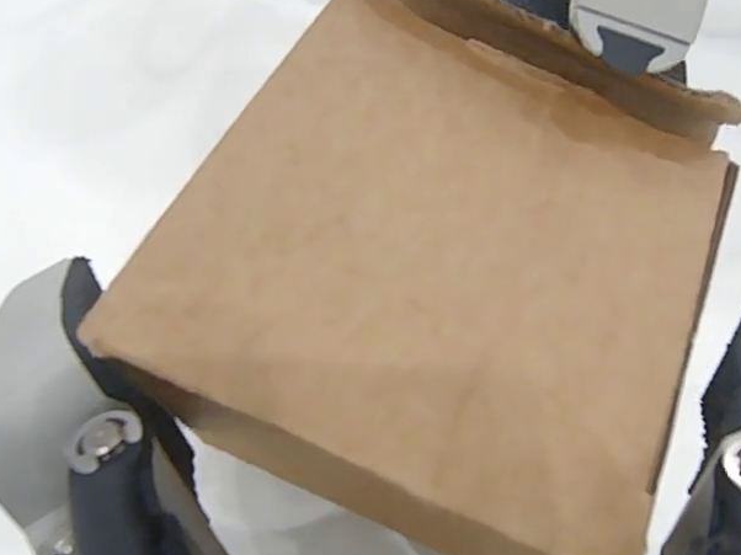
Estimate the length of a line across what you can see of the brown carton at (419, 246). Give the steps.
Physical size ≈ 8.3 cm
Endpoints: (216, 149), (682, 372)
Size in the image = √((682 - 216)² + (372 - 149)²) = 517 px
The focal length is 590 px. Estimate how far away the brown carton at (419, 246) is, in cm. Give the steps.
Depth = focal length · physical size / size in the image = 590 · 8.3 / 517 = 9.5 cm
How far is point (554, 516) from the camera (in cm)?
7.9
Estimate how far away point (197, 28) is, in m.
0.20
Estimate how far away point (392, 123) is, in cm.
10.4
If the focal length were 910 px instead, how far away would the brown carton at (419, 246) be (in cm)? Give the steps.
Depth = focal length · physical size / size in the image = 910 · 8.3 / 517 = 14.6 cm
